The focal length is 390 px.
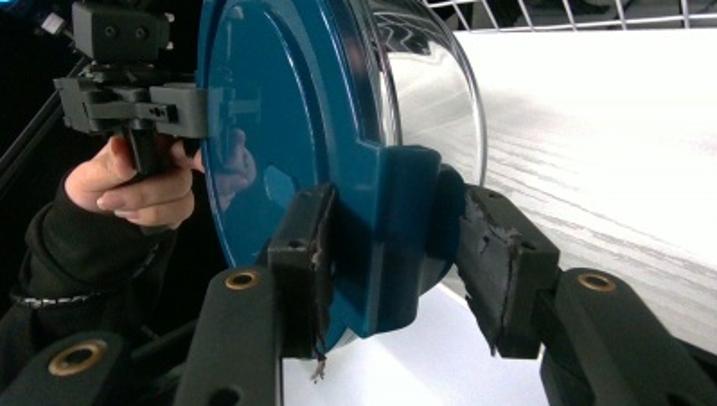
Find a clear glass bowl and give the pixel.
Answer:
(430, 83)

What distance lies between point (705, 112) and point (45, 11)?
4.482 feet

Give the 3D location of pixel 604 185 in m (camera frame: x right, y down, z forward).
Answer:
(0.221, -0.015, 0.349)

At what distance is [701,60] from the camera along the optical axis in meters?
0.364

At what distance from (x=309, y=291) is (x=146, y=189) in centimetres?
22.8

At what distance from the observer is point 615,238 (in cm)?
32.0

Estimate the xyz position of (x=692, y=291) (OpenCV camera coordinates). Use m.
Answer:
(0.233, 0.062, 0.272)

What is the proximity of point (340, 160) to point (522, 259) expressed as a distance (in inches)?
1.86

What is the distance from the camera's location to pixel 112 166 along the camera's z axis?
234 mm

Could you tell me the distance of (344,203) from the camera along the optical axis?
96 millimetres

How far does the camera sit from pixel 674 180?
1.042ft

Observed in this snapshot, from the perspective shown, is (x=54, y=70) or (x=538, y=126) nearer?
(x=538, y=126)

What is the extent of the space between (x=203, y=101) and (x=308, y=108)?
11.0 cm

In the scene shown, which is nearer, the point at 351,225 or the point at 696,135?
the point at 351,225

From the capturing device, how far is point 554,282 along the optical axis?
0.072 m

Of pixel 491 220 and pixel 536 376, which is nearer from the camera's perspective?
pixel 491 220

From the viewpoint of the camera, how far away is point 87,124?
0.216m

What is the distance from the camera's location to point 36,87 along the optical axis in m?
1.035
